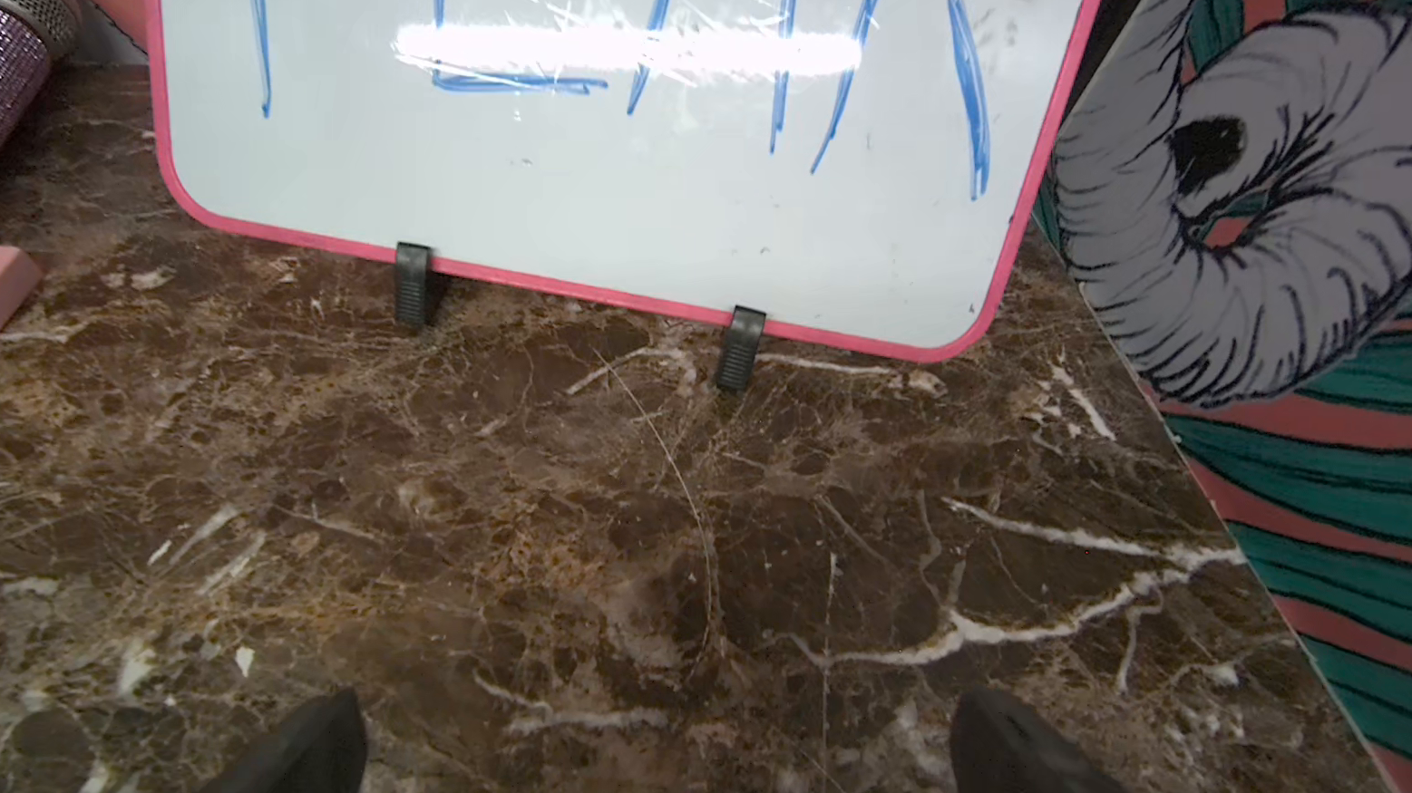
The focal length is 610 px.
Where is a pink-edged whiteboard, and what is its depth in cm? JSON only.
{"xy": [676, 68], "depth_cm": 22.1}
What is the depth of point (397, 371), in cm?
24.8
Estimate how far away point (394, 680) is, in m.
0.185
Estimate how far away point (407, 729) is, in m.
0.178
